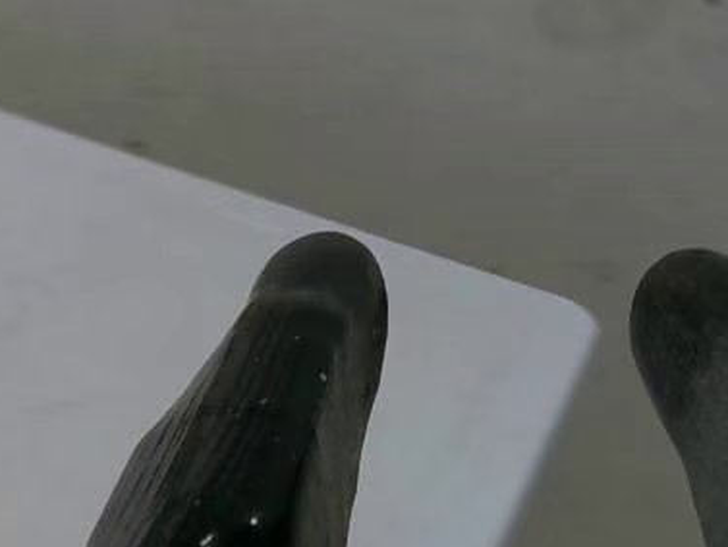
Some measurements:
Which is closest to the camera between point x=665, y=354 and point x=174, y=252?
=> point x=665, y=354
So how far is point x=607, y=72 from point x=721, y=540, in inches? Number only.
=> 15.9
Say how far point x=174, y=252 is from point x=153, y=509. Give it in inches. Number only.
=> 13.7
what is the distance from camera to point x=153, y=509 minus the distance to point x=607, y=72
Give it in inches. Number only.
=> -14.9
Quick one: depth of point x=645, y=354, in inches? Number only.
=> 3.8
